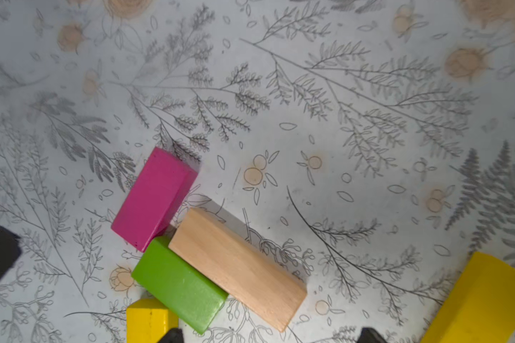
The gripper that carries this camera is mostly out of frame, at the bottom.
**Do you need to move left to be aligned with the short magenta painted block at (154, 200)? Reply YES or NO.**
YES

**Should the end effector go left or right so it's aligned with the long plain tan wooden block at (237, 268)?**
Left

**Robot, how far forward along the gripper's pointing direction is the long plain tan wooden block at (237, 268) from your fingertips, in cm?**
5.7 cm

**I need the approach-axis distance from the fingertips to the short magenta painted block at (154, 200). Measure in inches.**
3.1 in

